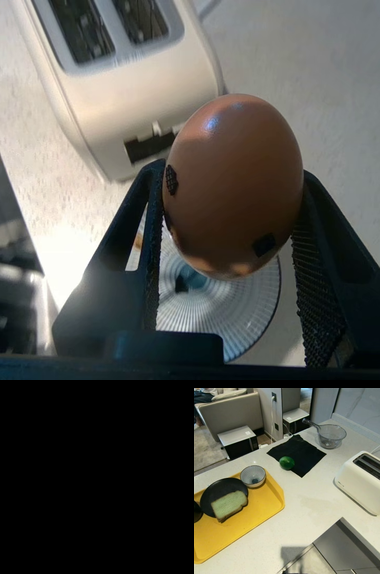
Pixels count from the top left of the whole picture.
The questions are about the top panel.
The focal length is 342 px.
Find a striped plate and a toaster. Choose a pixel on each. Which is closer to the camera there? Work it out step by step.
Striped plate: pixel (214, 306), depth ≈ 37.8 cm
Toaster: pixel (119, 69), depth ≈ 23.7 cm
Depths: 23.7 < 37.8
Closer to the camera: toaster
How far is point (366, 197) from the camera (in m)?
0.43
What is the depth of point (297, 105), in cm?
43.9
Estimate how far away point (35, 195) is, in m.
0.38
